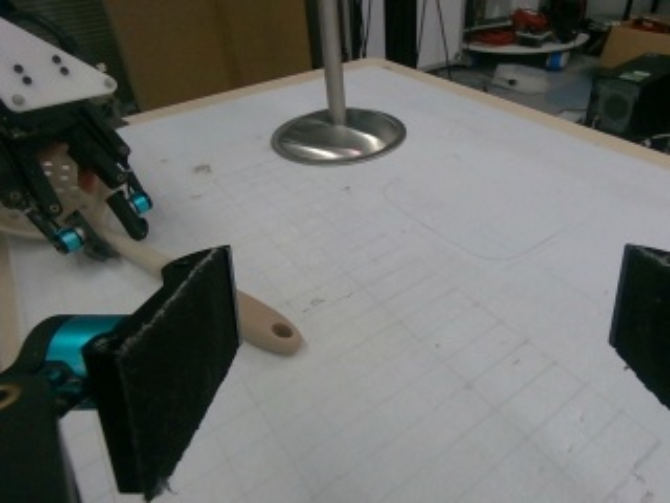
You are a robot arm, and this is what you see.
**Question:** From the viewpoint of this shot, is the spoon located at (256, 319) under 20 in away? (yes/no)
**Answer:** Yes.

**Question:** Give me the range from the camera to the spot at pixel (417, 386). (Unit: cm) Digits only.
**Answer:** 23.6

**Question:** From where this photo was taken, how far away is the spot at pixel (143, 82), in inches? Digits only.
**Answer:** 74.5

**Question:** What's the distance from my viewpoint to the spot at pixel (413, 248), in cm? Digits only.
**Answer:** 33.1

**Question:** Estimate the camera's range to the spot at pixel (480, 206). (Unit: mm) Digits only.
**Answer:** 366

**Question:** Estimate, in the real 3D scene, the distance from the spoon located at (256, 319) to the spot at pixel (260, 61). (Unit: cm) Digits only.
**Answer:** 190.1

